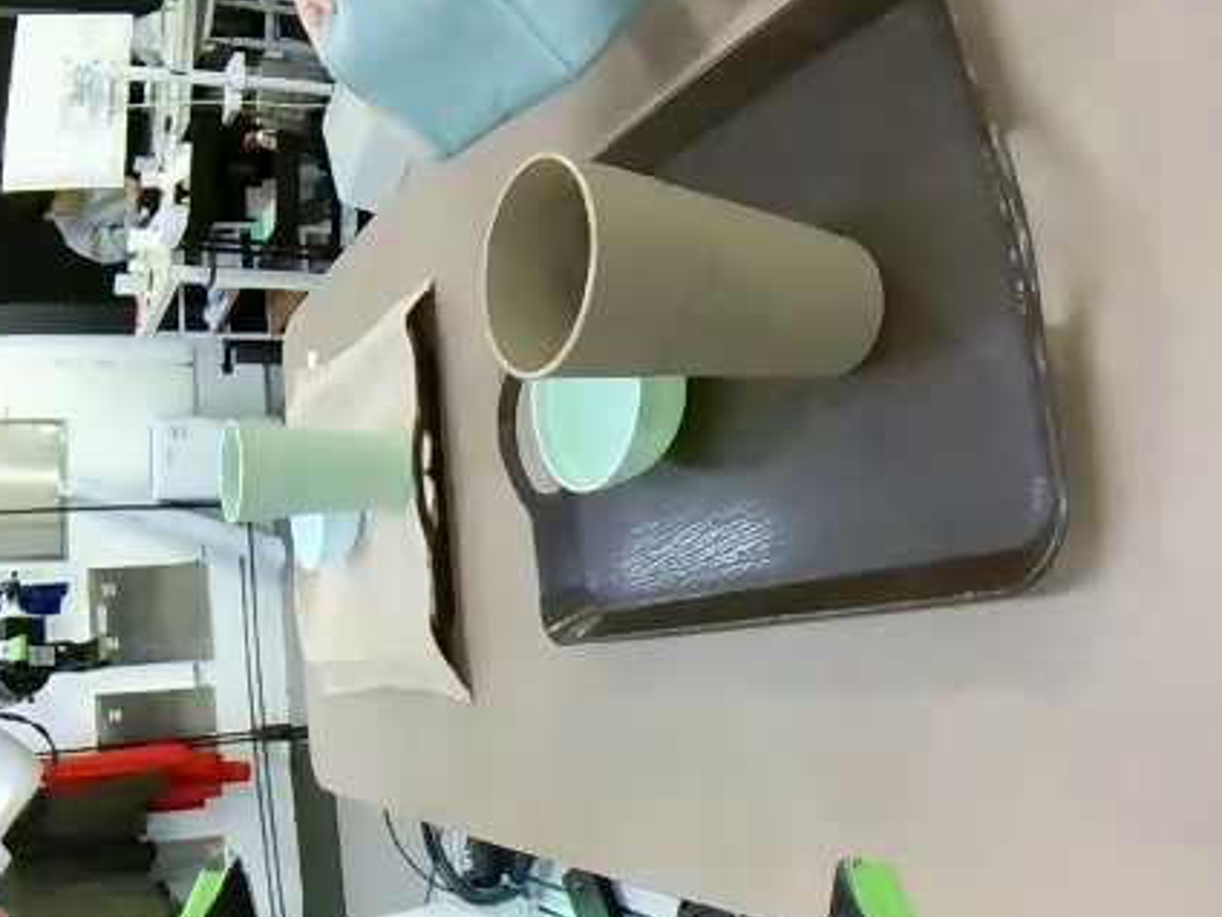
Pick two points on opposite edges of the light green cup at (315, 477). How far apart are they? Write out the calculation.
True size: about 6.9 cm
Edges: (315, 431), (315, 511)
Apparent size = 511 - 431 = 80 px
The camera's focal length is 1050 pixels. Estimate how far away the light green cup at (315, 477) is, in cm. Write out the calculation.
Distance from the camera = focal length * true size / apparent size = 1050 * 6.9 / 80 = 90.6 cm
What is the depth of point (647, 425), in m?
0.522
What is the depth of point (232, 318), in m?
3.649
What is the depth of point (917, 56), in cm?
39.5
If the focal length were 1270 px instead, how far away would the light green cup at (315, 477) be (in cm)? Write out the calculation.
Distance from the camera = focal length * true size / apparent size = 1270 * 6.9 / 80 = 109.5 cm
